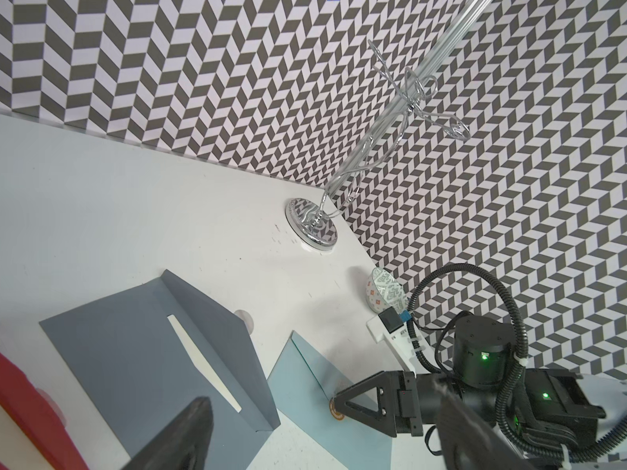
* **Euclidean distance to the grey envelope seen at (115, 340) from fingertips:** 266 mm
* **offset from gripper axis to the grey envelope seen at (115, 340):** left 201 mm / down 107 mm
